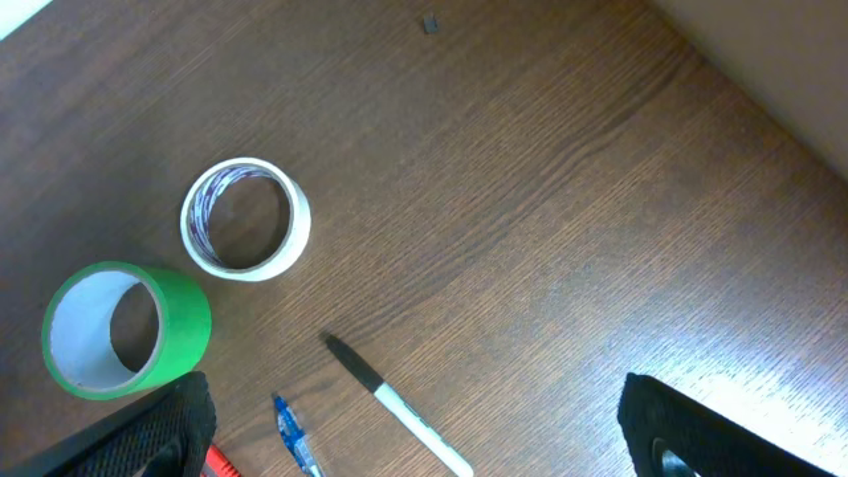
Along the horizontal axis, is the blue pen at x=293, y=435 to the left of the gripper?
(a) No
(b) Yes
(b)
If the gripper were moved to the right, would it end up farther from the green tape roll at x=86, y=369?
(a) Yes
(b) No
(a)
